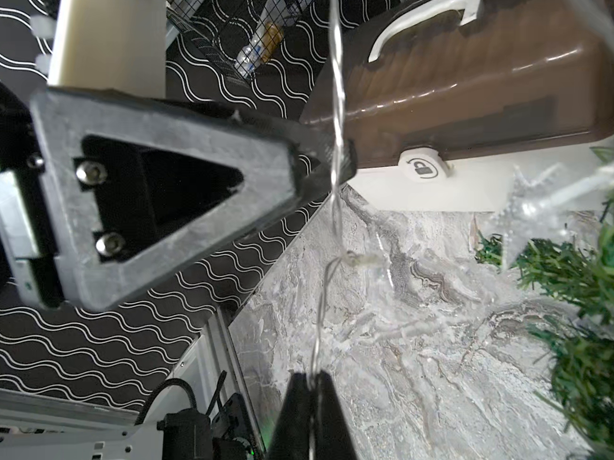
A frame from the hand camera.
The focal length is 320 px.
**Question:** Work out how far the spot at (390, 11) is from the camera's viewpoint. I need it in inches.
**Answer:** 15.3

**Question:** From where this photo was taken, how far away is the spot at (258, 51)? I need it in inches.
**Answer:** 15.9

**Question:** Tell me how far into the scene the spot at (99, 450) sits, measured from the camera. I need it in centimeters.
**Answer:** 35.9

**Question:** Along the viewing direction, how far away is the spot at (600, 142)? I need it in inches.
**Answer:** 9.7

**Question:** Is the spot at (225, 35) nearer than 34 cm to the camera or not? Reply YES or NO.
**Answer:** NO

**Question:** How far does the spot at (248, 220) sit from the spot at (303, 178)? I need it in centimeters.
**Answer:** 2.0

